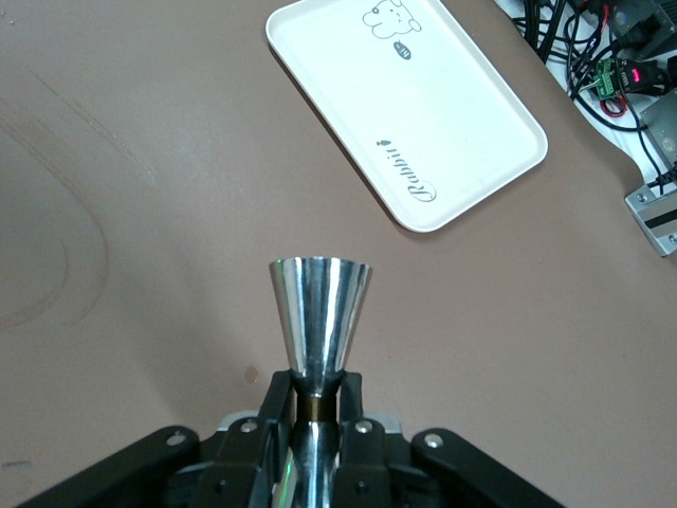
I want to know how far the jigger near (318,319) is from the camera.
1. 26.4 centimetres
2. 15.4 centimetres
2
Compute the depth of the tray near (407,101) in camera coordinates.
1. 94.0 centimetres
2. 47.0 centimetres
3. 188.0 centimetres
2
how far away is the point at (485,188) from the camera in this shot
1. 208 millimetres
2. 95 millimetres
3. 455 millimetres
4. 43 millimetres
3
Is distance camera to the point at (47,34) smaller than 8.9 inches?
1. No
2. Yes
1
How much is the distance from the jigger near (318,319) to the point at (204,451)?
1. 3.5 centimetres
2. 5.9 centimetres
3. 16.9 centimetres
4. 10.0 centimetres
2
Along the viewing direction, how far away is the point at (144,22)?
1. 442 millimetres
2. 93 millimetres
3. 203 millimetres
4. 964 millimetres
1
